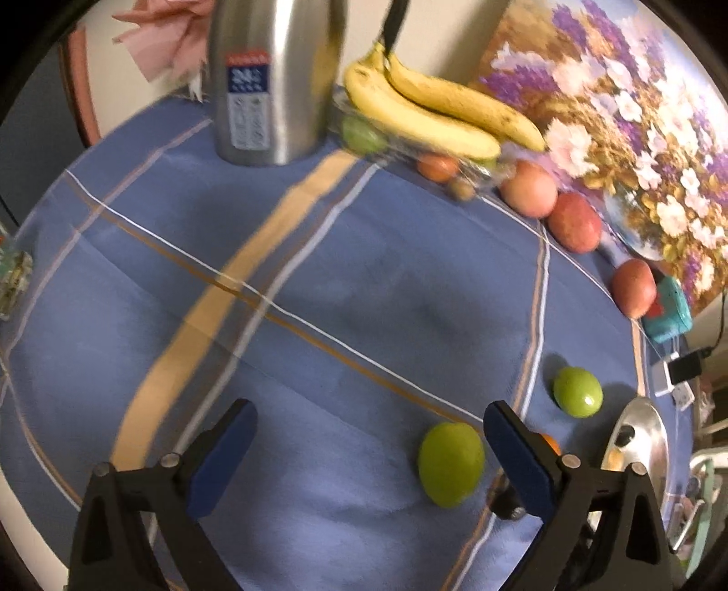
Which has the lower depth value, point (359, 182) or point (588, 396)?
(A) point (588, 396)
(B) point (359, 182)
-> (A) point (588, 396)
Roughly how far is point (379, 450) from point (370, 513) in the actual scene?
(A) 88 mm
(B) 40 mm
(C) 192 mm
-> (B) 40 mm
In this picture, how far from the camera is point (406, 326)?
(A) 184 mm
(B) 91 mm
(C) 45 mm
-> (A) 184 mm
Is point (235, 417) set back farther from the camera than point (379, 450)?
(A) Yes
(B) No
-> (B) No
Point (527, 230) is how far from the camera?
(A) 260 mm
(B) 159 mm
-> (A) 260 mm
